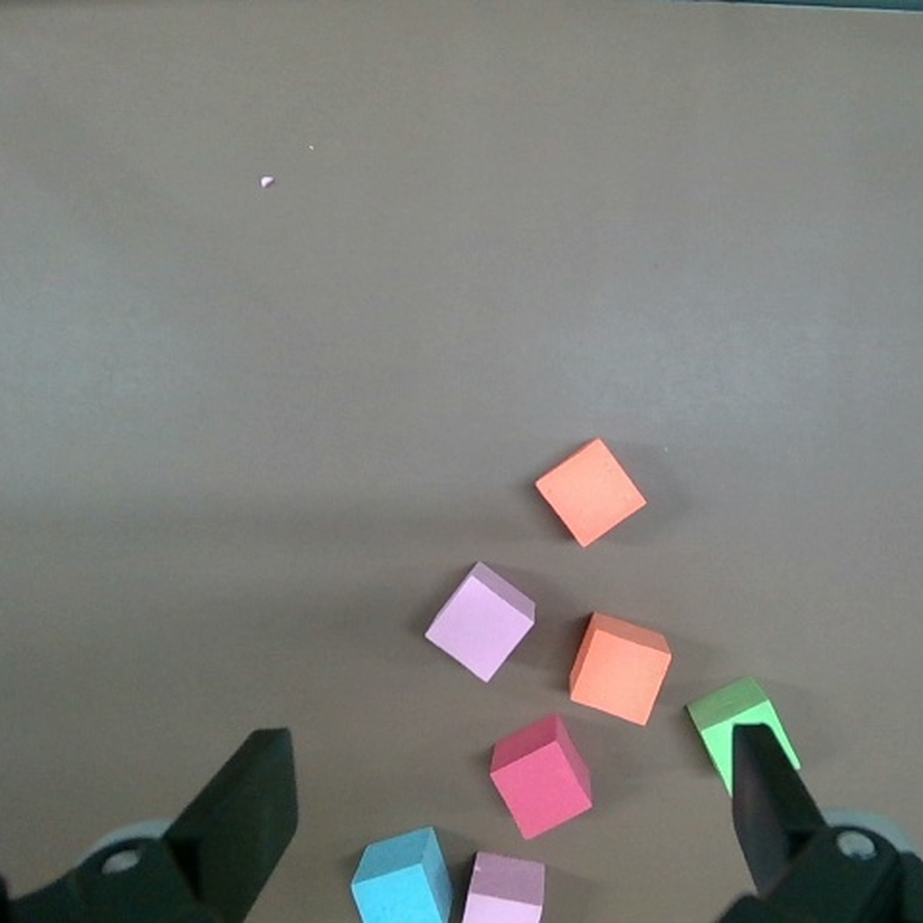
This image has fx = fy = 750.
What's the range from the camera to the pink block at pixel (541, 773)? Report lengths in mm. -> 570
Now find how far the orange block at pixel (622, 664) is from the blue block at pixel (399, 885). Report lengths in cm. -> 24.9
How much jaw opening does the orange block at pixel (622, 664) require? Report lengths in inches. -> 2.6
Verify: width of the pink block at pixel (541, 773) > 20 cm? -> no
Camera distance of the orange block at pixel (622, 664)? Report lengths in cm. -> 56.0
